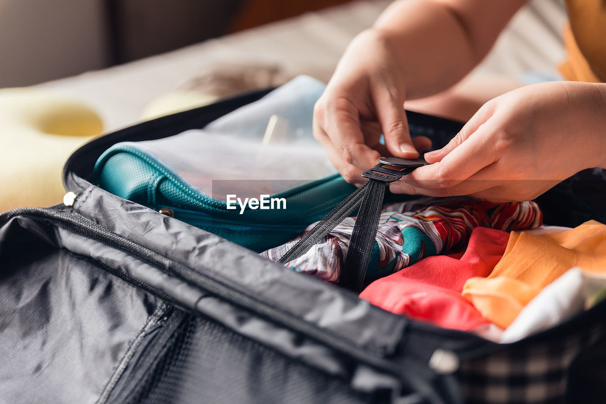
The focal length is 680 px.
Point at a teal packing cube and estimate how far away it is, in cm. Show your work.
Pixel: (235, 170)
Endpoints: (97, 183), (329, 163)
Size in the image = √((329 − 97)² + (183 − 163)²) = 233 px
Actual size ≈ 24.1 cm
Depth = focal length × actual size ÷ size in the image = 680 × 24.1 ÷ 233 = 70.3 cm
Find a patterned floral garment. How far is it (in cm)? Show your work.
Pixel: (411, 235)
Endpoints: (263, 255), (537, 206)
Size in the image = √((537 − 263)² + (255 − 206)²) = 278 px
Actual size ≈ 26.4 cm
Depth = focal length × actual size ÷ size in the image = 680 × 26.4 ÷ 278 = 64.6 cm
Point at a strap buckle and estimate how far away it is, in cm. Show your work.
Pixel: (392, 167)
Endpoints: (361, 175), (426, 161)
Size in the image = √((426 − 361)² + (175 − 161)²) = 66 px
Actual size ≈ 6.2 cm
Depth = focal length × actual size ÷ size in the image = 680 × 6.2 ÷ 66 = 63.9 cm
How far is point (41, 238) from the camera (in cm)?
66.3
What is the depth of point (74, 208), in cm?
64.8
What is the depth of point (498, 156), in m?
0.606
